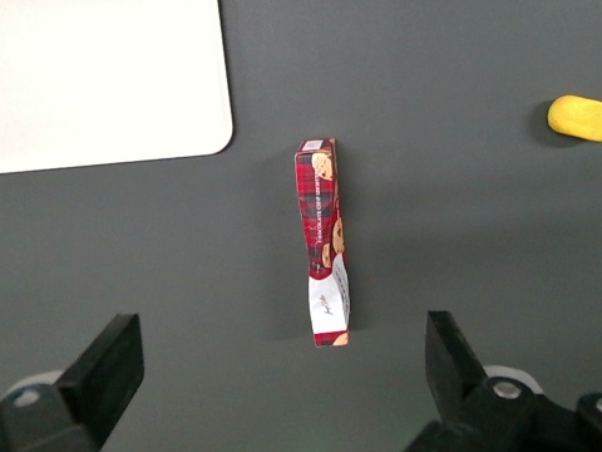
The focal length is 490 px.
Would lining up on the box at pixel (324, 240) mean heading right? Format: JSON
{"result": true}
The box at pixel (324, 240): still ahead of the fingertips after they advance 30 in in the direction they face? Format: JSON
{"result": false}
